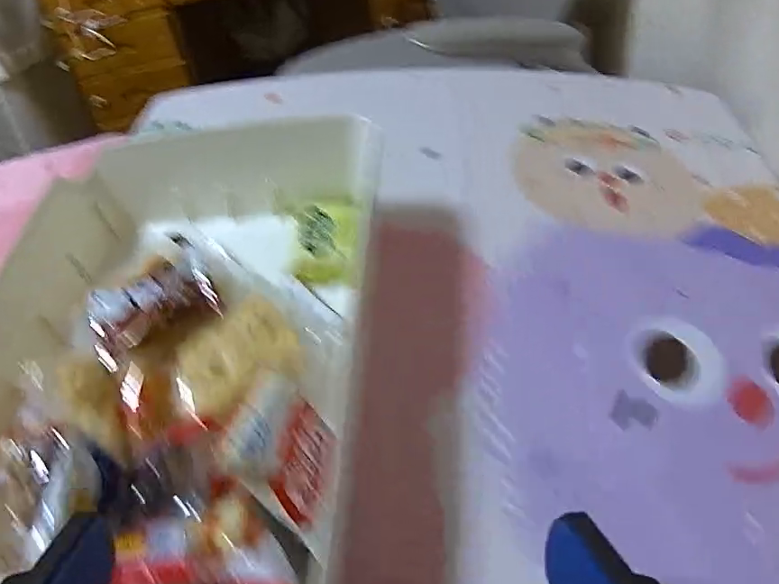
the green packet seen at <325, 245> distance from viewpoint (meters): 0.382
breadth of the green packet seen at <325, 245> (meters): 0.043
